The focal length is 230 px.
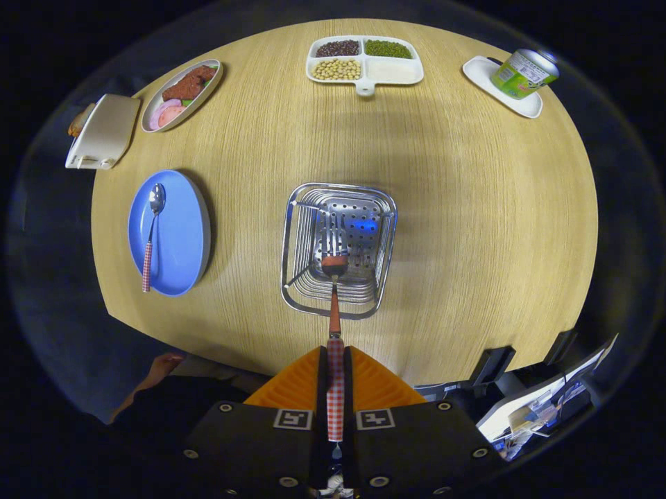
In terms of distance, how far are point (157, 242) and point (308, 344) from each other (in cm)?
30.5

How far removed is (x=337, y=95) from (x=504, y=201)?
0.255m

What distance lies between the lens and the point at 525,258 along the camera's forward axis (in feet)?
0.712

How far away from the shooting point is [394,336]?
0.262m

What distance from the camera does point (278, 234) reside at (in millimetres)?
264

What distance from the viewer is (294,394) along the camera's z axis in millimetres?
81

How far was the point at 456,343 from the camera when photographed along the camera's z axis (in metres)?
0.250

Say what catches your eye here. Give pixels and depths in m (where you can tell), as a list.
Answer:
- fork (335, 326)
- wire holder (338, 249)
- plate (182, 233): 0.281 m

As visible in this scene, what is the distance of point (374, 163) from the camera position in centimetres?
23.3

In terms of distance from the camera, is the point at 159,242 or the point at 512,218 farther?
the point at 159,242

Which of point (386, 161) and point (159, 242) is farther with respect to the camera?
point (159, 242)

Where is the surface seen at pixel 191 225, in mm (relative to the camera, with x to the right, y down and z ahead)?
(-199, -41, 274)

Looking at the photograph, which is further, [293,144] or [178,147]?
[178,147]

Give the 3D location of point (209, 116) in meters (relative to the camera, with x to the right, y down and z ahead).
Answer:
(-0.194, -0.243, 0.256)

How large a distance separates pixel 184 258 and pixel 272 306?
0.524ft

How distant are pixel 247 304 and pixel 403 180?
268mm

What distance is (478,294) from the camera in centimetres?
23.6

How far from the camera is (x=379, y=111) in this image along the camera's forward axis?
0.220m
